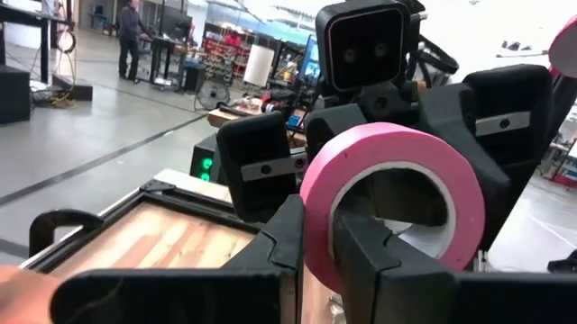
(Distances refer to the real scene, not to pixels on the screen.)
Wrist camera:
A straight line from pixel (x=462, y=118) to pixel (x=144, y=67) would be 6.22 meters long.
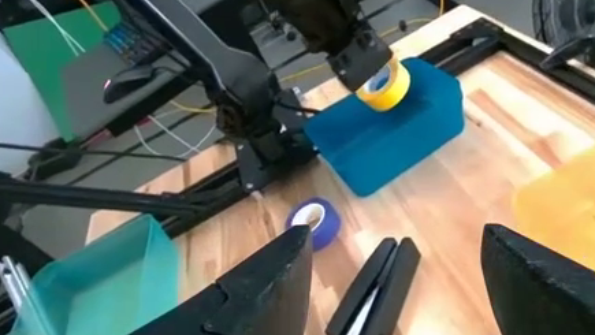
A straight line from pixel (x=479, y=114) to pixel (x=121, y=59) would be 1.00 meters long.
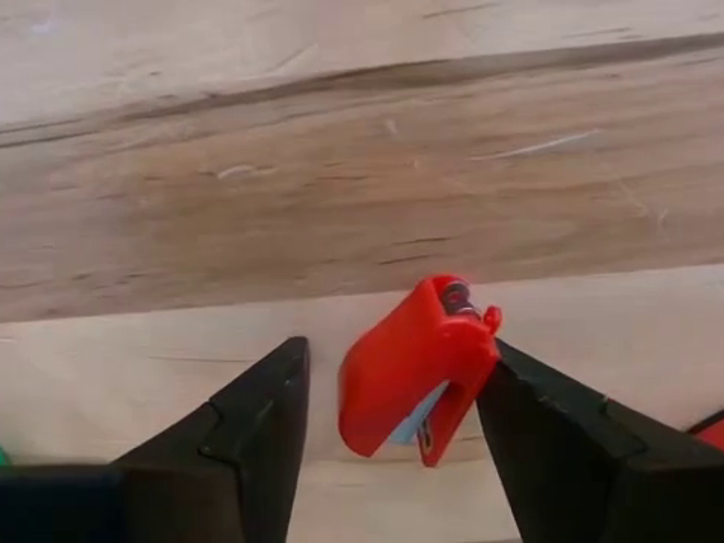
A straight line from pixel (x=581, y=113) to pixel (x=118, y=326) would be 0.10 meters long.
